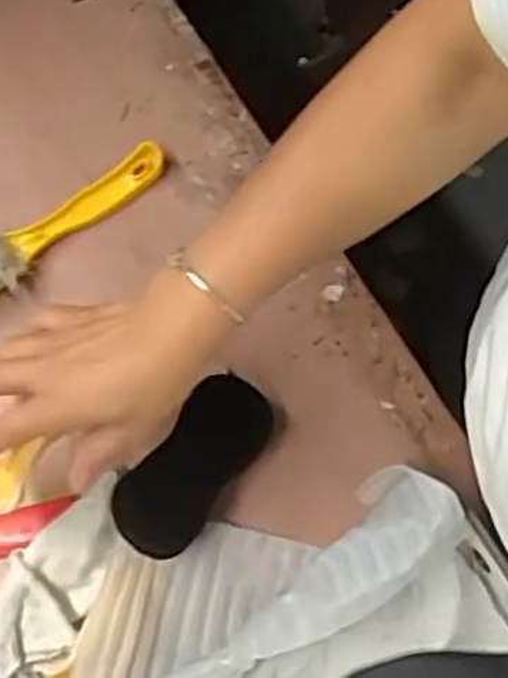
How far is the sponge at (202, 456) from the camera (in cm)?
62.2
